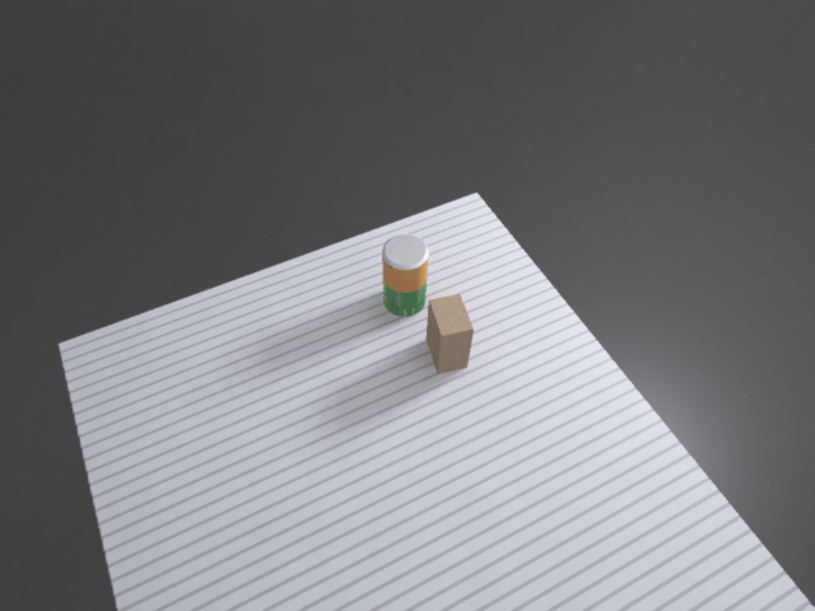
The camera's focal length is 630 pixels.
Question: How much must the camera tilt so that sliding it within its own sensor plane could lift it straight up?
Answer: 54°

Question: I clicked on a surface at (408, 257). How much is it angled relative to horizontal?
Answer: 0°

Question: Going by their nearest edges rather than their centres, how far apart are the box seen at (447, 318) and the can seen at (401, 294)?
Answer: 2 inches

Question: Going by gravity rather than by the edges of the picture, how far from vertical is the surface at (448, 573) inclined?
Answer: 90°

